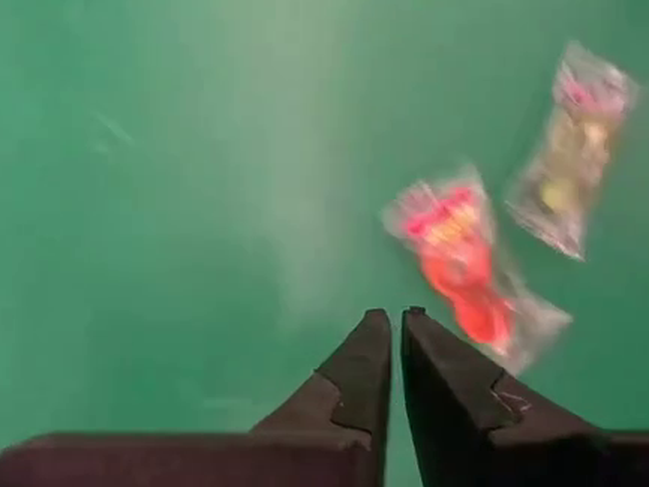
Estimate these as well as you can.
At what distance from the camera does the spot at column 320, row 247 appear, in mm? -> 170 mm.
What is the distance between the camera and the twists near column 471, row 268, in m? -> 0.173 m.
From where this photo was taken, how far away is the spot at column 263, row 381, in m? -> 0.164 m.
